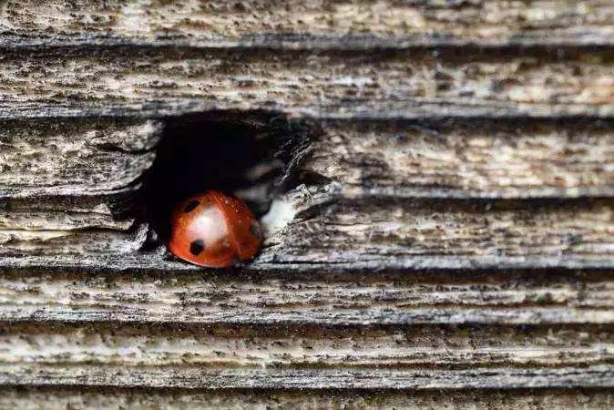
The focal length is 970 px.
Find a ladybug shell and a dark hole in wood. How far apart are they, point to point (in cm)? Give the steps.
Ladybug shell: at (214, 230), depth ≈ 6.1 cm
Dark hole in wood: at (223, 160), depth ≈ 6.1 cm
Gap across the image ≈ 0.4 cm
Depth gap = 6.1 - 6.1 = 0.0 cm
Total distance = sqrt(gap across the image^2 + depth gap^2) = sqrt(0.4^2 + 0.0^2) = 0.4 cm
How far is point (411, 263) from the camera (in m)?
0.055
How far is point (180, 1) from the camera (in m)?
0.052
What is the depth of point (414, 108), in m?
0.053
